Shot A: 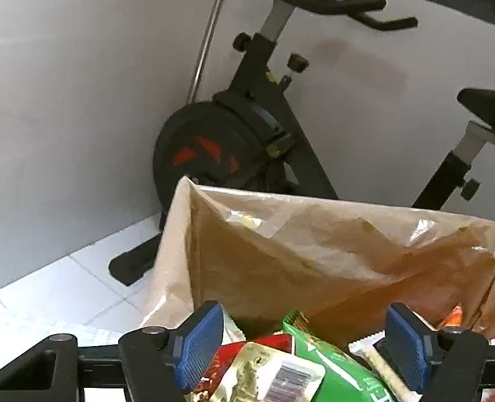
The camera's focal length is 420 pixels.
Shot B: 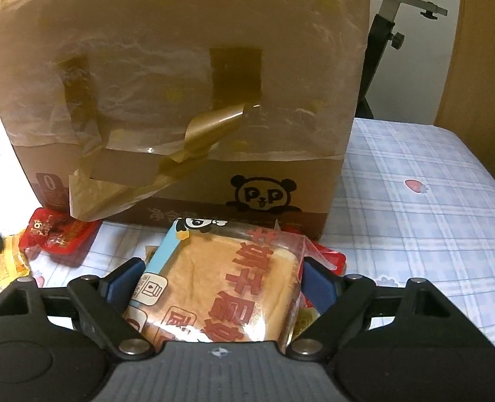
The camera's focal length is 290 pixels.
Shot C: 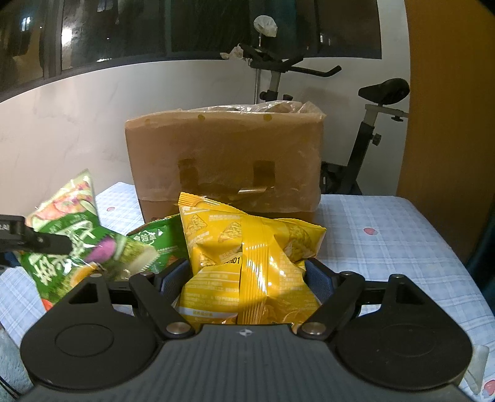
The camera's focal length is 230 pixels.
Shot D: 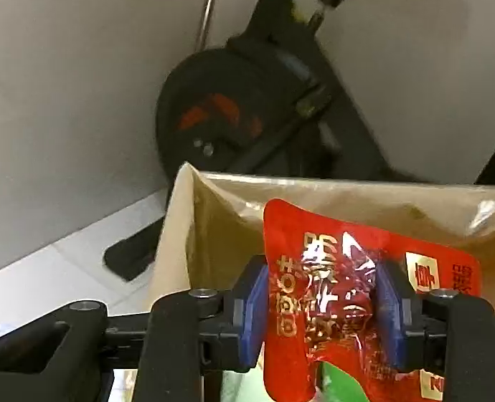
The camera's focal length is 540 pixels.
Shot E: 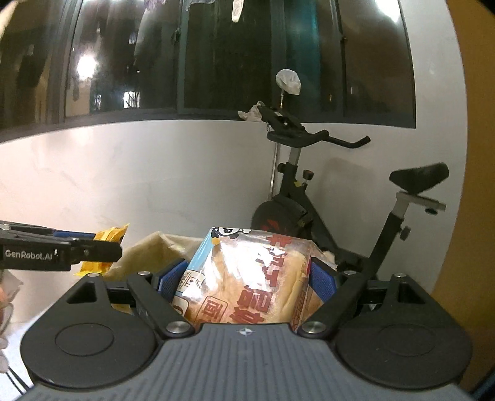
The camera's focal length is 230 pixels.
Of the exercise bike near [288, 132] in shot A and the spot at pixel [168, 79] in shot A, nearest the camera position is the exercise bike near [288, 132] in shot A.
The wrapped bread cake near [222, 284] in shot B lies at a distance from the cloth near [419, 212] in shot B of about 245 millimetres.
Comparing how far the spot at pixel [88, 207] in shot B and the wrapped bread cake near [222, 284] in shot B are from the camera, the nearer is the wrapped bread cake near [222, 284] in shot B.
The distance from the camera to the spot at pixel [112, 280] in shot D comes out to 1245 millimetres.
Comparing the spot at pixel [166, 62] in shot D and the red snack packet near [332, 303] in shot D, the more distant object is the spot at pixel [166, 62] in shot D.
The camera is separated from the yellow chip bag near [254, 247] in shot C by 117 millimetres.
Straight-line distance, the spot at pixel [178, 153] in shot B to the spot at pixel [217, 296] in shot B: 95 millimetres.
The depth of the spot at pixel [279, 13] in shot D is 1031 millimetres.
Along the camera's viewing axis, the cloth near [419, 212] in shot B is 267 millimetres out.
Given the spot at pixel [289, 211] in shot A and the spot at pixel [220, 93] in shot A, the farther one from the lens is the spot at pixel [220, 93] in shot A.
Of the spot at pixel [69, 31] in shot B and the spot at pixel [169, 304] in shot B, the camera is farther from the spot at pixel [69, 31] in shot B.
